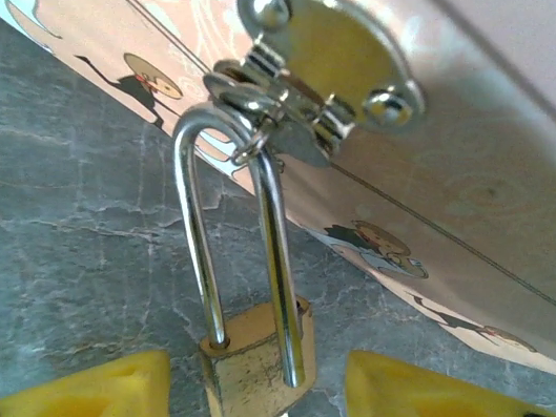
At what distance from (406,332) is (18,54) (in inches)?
5.38

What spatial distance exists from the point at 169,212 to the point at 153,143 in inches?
0.76

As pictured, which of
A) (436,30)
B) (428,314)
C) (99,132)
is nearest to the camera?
(436,30)

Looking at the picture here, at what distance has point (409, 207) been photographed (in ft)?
0.23

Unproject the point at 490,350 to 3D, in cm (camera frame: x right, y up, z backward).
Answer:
(6.8, -4.6, -13.4)

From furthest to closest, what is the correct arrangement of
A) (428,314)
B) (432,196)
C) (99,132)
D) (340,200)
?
1. (428,314)
2. (99,132)
3. (340,200)
4. (432,196)

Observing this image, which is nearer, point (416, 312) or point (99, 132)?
point (99, 132)

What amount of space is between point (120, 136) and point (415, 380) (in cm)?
9.0

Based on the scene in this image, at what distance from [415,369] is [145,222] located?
7.3 cm

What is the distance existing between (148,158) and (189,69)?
4.7 cm

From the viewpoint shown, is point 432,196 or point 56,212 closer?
point 432,196

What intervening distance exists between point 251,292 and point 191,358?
0.02 metres

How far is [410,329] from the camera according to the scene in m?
0.14

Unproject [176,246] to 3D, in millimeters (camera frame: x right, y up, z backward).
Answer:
(-28, -10, -110)

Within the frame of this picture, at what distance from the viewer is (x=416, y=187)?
63mm

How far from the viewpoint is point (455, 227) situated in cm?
6.8

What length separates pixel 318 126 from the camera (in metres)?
0.05

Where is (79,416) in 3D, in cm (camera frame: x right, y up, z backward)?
(-3.6, -3.8, -7.1)

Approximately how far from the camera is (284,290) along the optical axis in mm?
71

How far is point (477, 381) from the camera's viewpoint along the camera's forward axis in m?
0.14

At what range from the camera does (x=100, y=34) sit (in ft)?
0.24

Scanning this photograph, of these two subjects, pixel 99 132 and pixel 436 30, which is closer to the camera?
pixel 436 30

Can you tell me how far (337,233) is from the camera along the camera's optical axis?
0.351 feet
